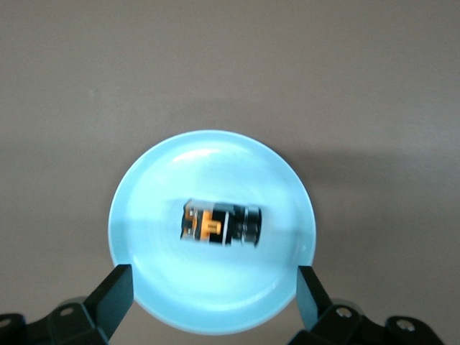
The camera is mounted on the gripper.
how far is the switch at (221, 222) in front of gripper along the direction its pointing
Approximately 63 millimetres.
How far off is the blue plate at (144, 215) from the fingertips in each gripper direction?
Left 72 millimetres, up 17 millimetres, forward 97 millimetres.
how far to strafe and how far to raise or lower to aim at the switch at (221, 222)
Right 2 millimetres, up 19 millimetres.
